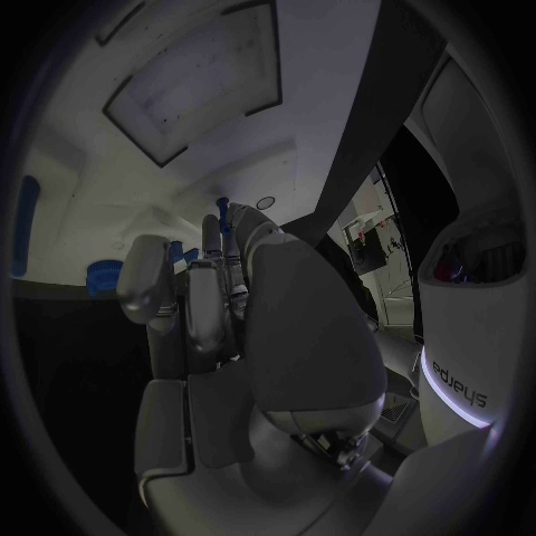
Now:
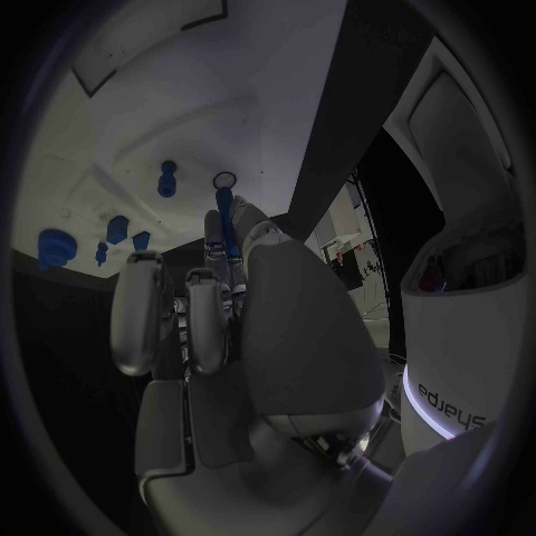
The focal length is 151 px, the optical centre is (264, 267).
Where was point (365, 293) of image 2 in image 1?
[390, 271]
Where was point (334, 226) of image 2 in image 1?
[355, 206]
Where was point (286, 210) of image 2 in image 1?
[312, 211]
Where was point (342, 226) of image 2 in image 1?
[363, 204]
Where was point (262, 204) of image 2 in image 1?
[293, 211]
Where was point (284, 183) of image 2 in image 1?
[312, 193]
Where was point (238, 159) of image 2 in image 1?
[277, 186]
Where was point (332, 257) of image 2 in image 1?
[354, 237]
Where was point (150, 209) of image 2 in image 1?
[199, 230]
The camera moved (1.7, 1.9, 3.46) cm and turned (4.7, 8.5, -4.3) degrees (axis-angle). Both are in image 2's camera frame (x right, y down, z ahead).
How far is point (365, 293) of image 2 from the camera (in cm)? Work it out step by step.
Same point in image 1: (390, 271)
Lens distortion: too large to triangulate
Depth by eye ≈ 245.5 cm
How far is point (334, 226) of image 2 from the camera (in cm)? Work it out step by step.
Same point in image 1: (355, 206)
Lens distortion: too large to triangulate
Depth by eye ≈ 132.8 cm
